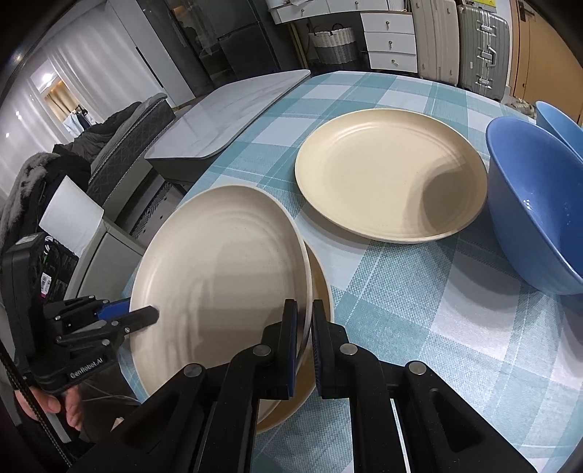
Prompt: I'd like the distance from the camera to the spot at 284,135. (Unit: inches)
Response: Relative to the camera, the spot at 284,135 sits at a depth of 11.7 inches.

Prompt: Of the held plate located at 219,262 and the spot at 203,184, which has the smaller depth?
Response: Between the held plate located at 219,262 and the spot at 203,184, the one more in the foreground is the held plate located at 219,262.

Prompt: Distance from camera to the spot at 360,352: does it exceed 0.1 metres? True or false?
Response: false

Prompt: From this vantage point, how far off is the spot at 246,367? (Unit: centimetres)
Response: From where the picture was taken, the spot at 246,367 is about 6.9 centimetres away.

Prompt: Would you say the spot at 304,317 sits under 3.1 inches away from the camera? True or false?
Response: false

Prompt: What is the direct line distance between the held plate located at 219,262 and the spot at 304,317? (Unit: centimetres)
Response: distance from the held plate located at 219,262 to the spot at 304,317 is roughly 9.9 centimetres

